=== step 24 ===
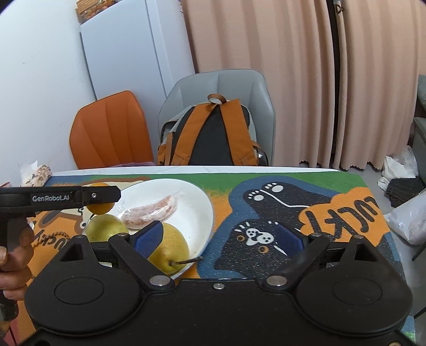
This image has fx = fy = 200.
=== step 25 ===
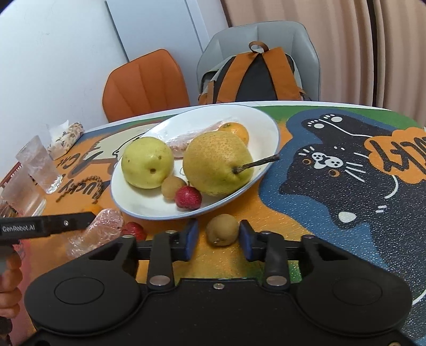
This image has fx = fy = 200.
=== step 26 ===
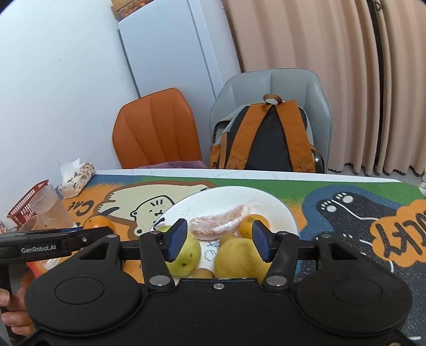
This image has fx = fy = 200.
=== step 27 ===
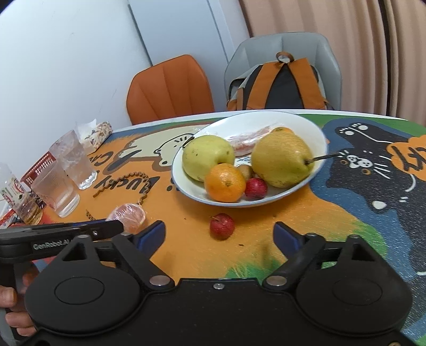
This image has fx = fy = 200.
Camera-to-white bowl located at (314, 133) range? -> 239 mm
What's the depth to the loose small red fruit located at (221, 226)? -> 193 mm
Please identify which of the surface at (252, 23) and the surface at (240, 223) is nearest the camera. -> the surface at (240, 223)
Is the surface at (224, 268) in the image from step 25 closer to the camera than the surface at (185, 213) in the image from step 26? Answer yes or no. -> yes
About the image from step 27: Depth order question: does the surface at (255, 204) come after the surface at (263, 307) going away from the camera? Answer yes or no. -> yes
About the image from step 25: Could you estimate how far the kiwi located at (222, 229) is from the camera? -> 141 mm
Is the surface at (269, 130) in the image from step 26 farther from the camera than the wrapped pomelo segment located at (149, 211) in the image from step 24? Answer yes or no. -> yes
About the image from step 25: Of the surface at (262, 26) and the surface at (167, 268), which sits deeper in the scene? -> the surface at (262, 26)
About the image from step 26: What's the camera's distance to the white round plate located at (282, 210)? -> 252 mm
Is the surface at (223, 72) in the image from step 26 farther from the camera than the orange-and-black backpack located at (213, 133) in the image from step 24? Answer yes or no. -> yes
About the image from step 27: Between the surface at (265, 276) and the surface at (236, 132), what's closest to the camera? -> the surface at (265, 276)
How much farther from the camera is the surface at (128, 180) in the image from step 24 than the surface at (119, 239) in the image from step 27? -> 338 mm
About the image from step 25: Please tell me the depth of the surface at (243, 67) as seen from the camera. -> 576 mm
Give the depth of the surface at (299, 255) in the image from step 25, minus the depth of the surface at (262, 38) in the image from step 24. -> -958 mm
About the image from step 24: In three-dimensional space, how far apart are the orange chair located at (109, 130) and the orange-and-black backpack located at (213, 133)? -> 681 mm
